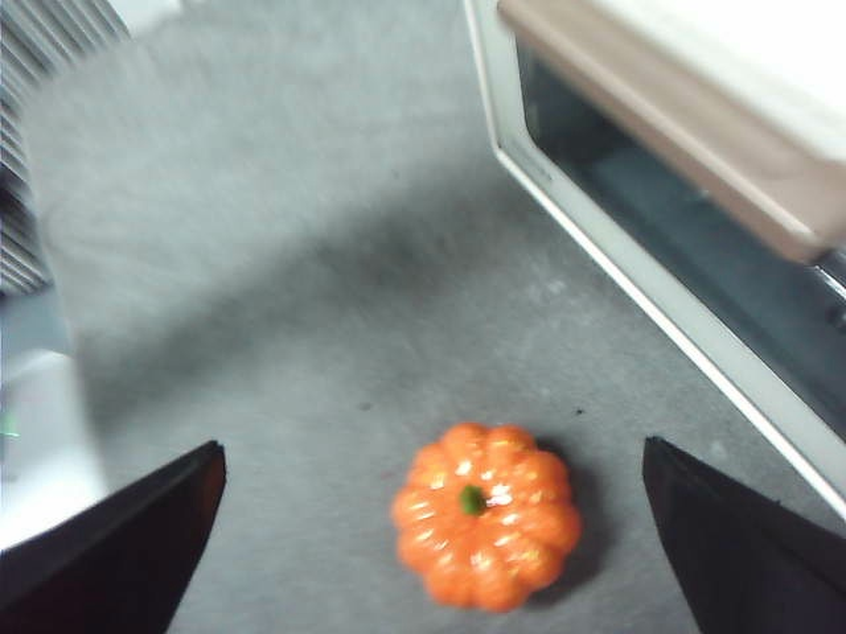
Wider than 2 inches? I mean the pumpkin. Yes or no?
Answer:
Yes.
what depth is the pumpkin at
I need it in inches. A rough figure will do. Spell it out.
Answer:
Ten inches.
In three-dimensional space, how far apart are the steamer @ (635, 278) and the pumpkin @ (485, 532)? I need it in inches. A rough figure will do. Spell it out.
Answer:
Six inches.
